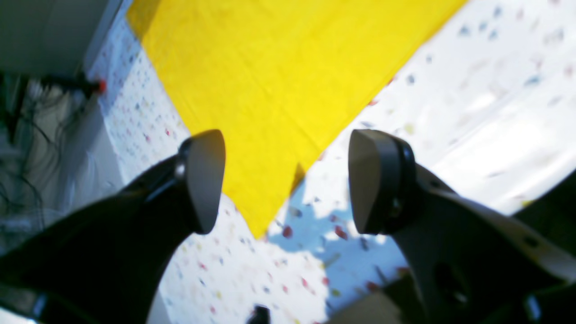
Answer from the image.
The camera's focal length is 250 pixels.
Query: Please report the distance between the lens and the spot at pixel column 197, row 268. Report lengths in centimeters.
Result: 35.5 cm.
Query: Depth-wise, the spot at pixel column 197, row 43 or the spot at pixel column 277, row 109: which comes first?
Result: The spot at pixel column 277, row 109.
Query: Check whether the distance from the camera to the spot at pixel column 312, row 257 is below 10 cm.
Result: Nope.
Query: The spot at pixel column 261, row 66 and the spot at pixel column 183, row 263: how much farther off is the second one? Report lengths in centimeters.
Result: 6.8 cm.
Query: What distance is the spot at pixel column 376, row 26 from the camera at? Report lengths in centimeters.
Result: 22.9 cm.
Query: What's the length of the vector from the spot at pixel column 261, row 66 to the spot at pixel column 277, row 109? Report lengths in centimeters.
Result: 6.3 cm.
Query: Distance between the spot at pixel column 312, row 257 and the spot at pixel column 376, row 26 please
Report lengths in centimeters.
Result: 23.5 cm.
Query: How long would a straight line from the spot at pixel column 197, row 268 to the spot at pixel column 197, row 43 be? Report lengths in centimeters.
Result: 34.3 cm.
